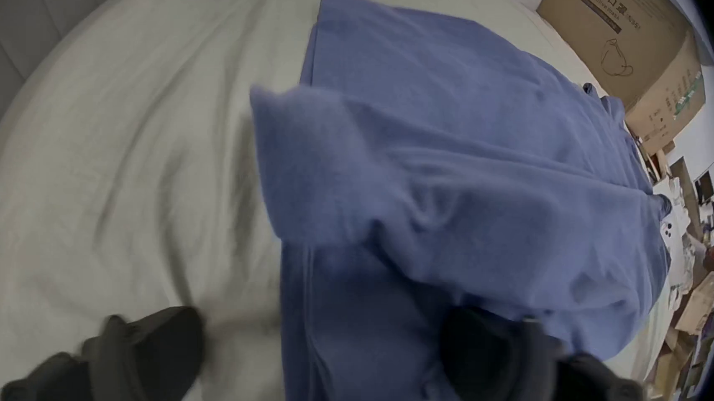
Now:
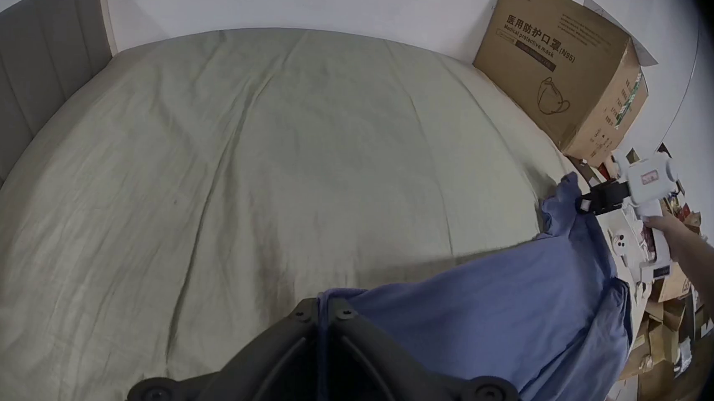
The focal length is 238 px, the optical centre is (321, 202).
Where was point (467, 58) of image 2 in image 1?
[530, 4]
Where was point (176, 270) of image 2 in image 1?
[168, 76]
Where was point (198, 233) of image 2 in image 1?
[207, 44]
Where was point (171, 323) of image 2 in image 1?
[138, 130]
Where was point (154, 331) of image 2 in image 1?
[115, 143]
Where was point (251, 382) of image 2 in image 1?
on the gripper
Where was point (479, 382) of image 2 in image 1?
on the gripper
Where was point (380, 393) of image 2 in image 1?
on the gripper
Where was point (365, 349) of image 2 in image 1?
on the gripper
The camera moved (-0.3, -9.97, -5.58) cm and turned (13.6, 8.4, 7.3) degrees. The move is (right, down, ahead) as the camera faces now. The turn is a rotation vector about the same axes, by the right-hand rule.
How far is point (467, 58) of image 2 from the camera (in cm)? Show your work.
Match in image 1: (530, 4)
Lens distortion: too large to triangulate
Depth by eye ≈ 81.8 cm
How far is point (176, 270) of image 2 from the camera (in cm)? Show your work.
Match in image 1: (168, 76)
Lens distortion: too large to triangulate
Depth by eye ≈ 17.8 cm
